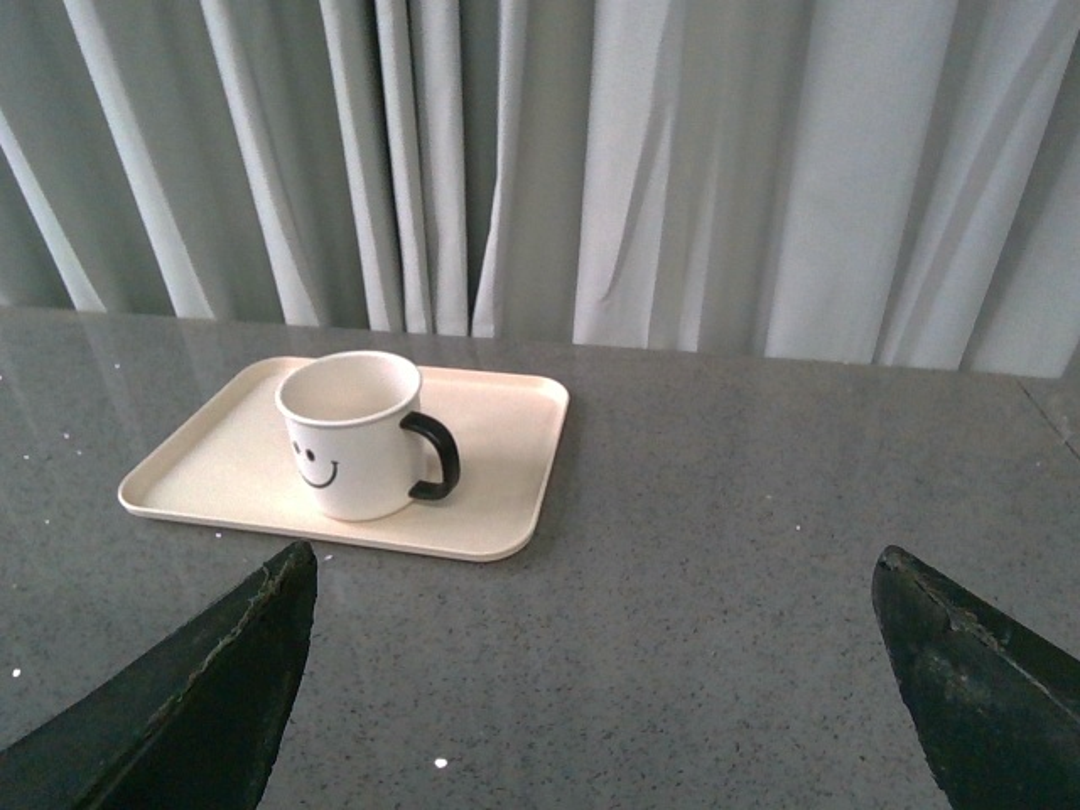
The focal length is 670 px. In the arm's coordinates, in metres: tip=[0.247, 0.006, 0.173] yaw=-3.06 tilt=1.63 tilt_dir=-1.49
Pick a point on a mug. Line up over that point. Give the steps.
Mug: at (350, 432)
Where the gripper would land: below the image
Error right in the image ~ -0.131 m
Error up in the image ~ 0.289 m
Image right, in the arm's axes = (cos(yaw), sin(yaw)) = (cos(-3.06), sin(-3.06)) = (-0.997, -0.082)
Image up, in the arm's axes = (-sin(yaw), cos(yaw)) = (0.082, -0.997)
Move = error right * image right + error up * image up = -0.131 * (-0.997, -0.082) + 0.289 * (0.082, -0.997) = (0.154, -0.277) m
Target = tip + move = (0.247, 0.006) + (0.154, -0.277) = (0.401, -0.271) m
Length of the move = sqrt(0.154**2 + (-0.277)**2) = 0.317 m
Lined up to begin with (within 0.02 m)? 0.317 >= 0.02, so no
